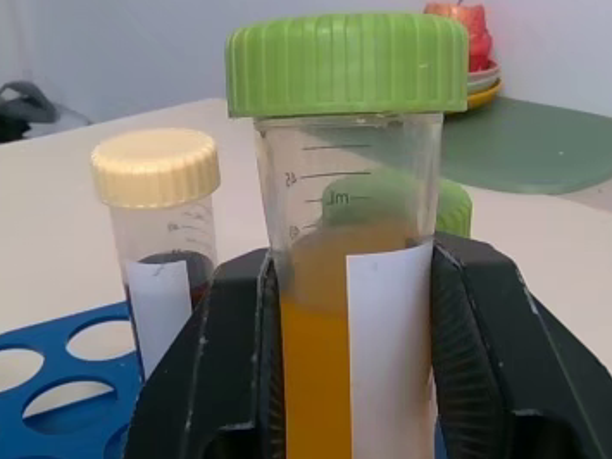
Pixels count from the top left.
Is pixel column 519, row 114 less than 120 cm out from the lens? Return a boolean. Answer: true
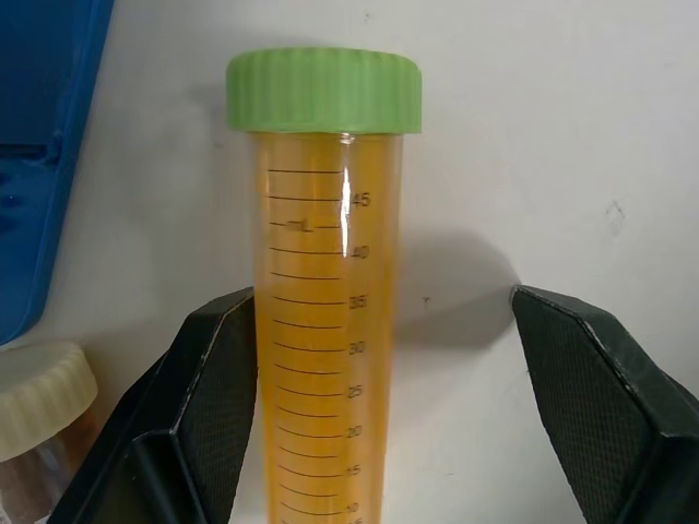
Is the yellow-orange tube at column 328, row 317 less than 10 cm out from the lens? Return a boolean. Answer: true
